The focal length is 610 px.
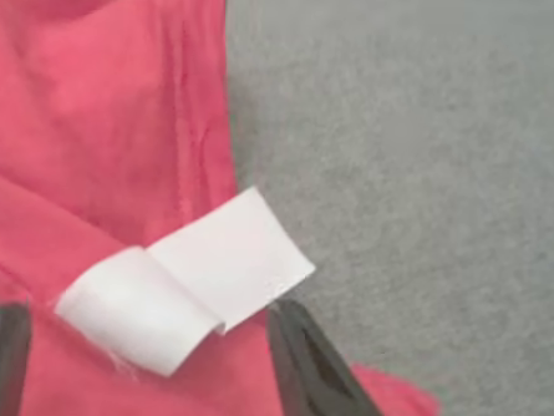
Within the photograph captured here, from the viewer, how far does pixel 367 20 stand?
0.238m

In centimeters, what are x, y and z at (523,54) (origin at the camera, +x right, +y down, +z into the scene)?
(8.5, -5.3, 24.2)

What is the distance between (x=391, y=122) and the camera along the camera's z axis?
20.4cm

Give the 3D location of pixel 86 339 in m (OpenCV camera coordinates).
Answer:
(-0.038, 0.026, 0.117)

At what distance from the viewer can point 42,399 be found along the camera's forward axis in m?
0.108

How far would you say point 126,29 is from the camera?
167mm

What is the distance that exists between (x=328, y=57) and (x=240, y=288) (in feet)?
0.354

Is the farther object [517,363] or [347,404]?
[517,363]

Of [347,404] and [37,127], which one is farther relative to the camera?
[37,127]

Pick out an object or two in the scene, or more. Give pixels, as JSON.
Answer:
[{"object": "white cuff", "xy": [186, 283]}]

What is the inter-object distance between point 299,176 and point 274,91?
1.39 inches

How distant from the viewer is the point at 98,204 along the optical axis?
0.140 meters

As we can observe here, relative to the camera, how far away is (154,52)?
0.165m

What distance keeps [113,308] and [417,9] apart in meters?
0.181

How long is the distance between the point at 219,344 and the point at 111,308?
0.092 ft

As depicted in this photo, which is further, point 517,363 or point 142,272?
point 517,363

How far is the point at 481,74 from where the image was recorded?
22.9 centimetres

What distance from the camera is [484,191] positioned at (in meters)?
0.195
